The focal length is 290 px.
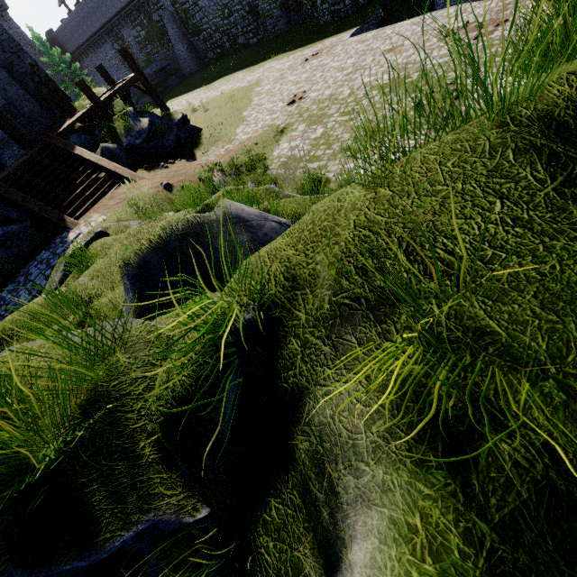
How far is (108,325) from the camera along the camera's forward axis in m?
2.70

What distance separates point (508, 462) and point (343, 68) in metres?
17.4

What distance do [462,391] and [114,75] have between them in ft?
193

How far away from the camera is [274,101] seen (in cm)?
1557

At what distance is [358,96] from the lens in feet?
38.5

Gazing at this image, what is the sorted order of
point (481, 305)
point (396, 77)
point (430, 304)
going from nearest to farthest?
point (481, 305), point (430, 304), point (396, 77)

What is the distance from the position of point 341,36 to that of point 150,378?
22.4 meters

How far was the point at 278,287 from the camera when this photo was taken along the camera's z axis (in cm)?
209

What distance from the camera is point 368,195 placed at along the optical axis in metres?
1.86

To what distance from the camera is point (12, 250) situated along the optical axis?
1082 cm

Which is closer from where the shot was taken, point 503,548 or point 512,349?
point 503,548

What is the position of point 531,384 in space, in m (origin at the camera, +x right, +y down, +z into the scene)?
(0.93, 0.37, 1.10)

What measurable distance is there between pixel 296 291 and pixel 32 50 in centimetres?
5925

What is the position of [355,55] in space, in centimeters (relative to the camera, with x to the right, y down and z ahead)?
(337, -1168, 1446)

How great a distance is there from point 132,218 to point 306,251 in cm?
981

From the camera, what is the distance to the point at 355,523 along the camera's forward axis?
1345 mm

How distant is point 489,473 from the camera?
1.01m

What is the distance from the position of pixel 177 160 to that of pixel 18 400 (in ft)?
48.2

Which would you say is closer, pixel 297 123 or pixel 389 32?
pixel 297 123

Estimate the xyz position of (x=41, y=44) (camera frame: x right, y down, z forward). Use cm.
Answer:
(-2855, -2813, 3328)

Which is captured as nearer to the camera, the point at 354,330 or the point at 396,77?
the point at 354,330

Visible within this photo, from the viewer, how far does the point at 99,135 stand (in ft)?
46.0

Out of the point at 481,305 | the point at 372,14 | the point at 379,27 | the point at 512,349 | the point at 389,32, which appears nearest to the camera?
the point at 512,349
